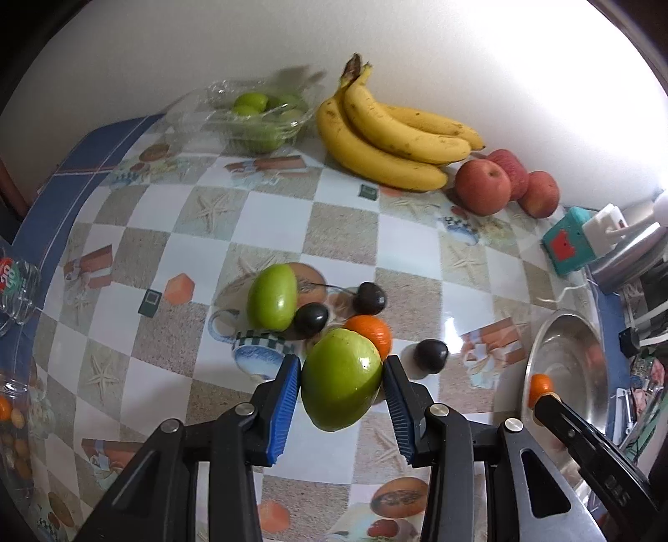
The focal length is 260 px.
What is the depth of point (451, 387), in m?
0.198
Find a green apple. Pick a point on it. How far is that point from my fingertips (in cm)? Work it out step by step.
Where the fingertips would meet: pixel (337, 360), depth ≈ 13.1 cm
Green apple: pixel (342, 371), depth ≈ 10.7 cm
Forward = object depth − fingertip depth = 10.7 − 13.1 = -2.4 cm
Right of the fingertips ≈ 0.2 cm
Down from the fingertips ≈ -0.1 cm
Straight-line distance = √(forward² + right² + down²) = √((-2.4)² + 0.2² + (-0.1)²) = 2.4 cm
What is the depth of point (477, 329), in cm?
22.1
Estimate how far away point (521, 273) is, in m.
0.261
